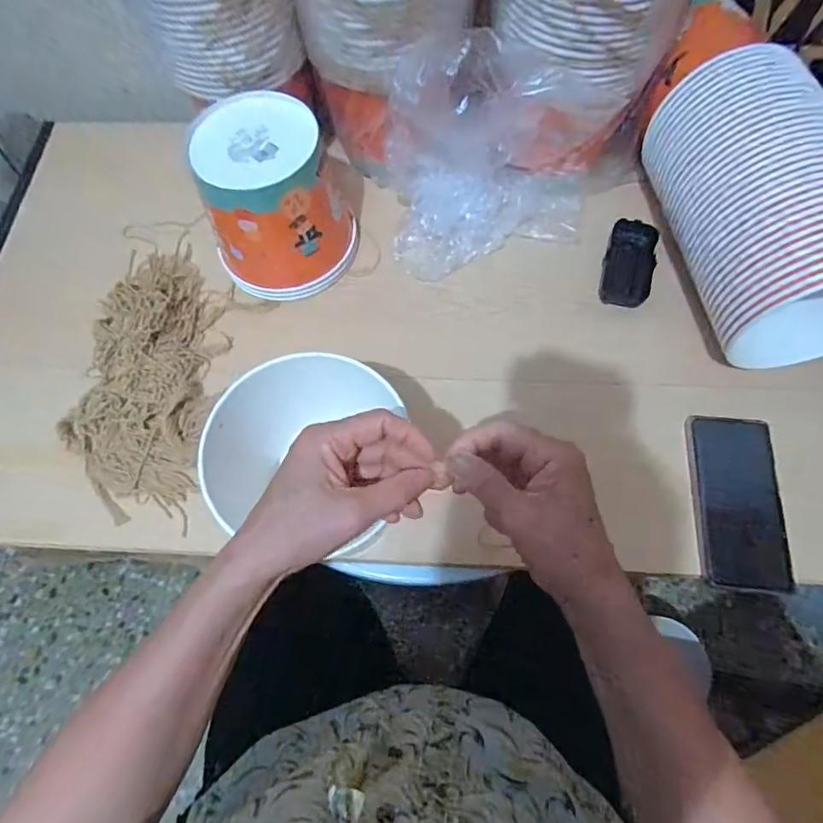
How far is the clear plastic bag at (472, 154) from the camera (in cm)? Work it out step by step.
Opposite edges: (469, 30), (469, 263)
Real size ≈ 24.5 cm
Size in the image = 263 - 30 = 233 px
Focal length ≈ 510 px
Distance from the camera = focal length * real size / size in the image = 510 * 24.5 / 233 = 53.6 cm
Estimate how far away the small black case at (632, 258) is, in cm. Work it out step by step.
Opposite edges: (637, 219), (621, 307)
Real size ≈ 10.2 cm
Size in the image = sqrt((637 - 621)^2 + (307 - 219)^2) = 89 px
Distance from the camera = focal length * real size / size in the image = 510 * 10.2 / 89 = 58.4 cm
